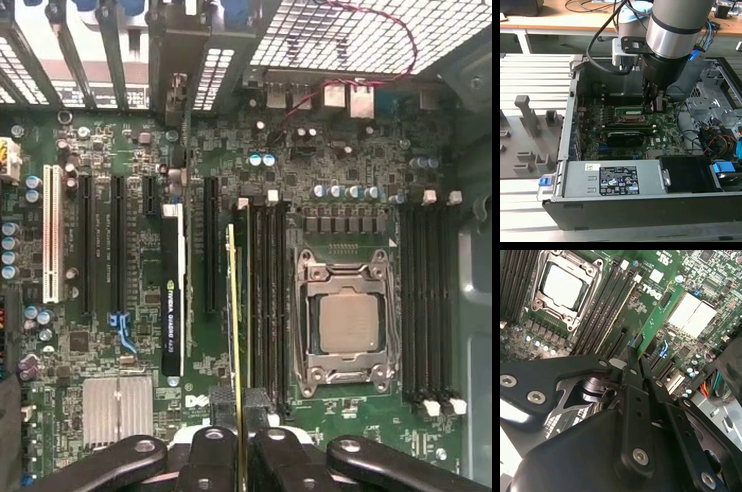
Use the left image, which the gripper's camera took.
Q: Determine whether the square metal CPU socket at (345, 322) is narrower than 6 cm. Answer yes or no.
A: Yes
Q: In this picture, how far from the camera is the square metal CPU socket at (345, 322)? Report lengths in centimeters.
A: Around 29.1 cm
